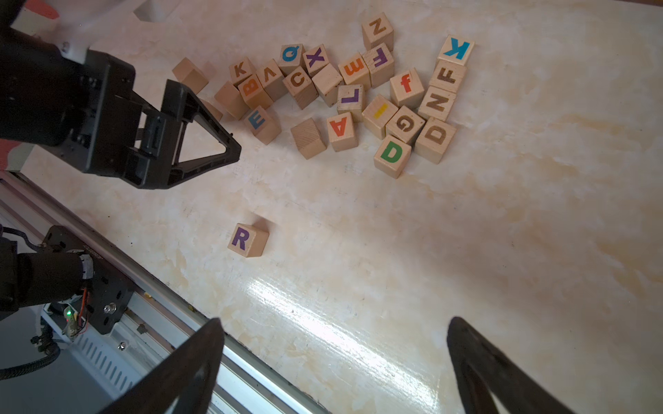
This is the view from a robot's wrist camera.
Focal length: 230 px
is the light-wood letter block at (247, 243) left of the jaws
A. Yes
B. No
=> A. Yes
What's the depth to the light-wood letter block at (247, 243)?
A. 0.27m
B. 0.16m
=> A. 0.27m
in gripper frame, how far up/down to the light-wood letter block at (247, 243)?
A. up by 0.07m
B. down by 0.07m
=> B. down by 0.07m
